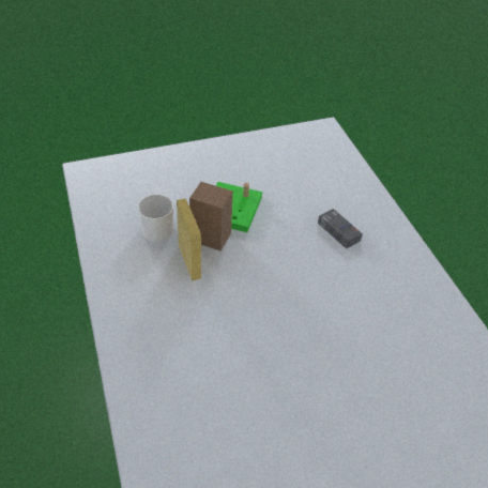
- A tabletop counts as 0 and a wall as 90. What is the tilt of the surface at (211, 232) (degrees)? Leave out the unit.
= 90
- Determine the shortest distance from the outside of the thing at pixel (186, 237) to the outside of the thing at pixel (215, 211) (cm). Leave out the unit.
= 0.9
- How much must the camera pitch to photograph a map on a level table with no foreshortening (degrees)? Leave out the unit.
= 43
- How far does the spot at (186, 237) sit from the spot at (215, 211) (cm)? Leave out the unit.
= 7.2
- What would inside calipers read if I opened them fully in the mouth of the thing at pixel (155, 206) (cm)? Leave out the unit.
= 6.3
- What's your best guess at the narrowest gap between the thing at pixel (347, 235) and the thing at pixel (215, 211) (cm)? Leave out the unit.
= 17.3
